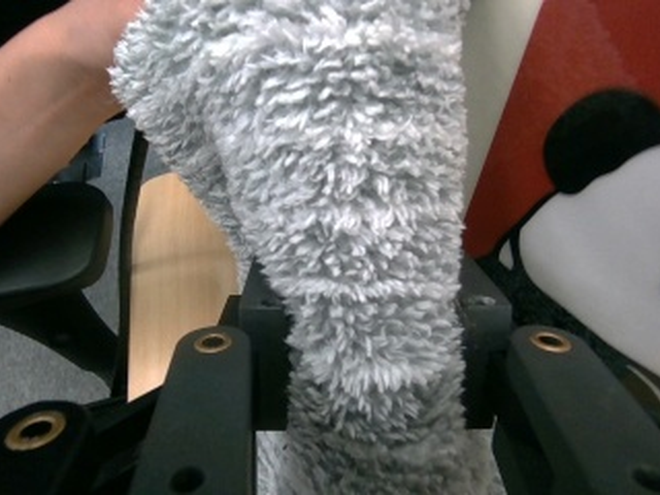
Which is farther out, the spot at x=3, y=116 or the spot at x=580, y=465?
The spot at x=3, y=116, it's more distant.
Find the real distance, not the image one, between the spot at x=413, y=425 and the cloth at x=337, y=155.
They're about 4.6 centimeters apart.
Find the distance between the spot at x=448, y=232 and the spot at x=580, y=465.
Straight line: 3.7 centimeters.
need distance the spot at x=314, y=147 to the spot at x=3, y=116
23.0 centimeters
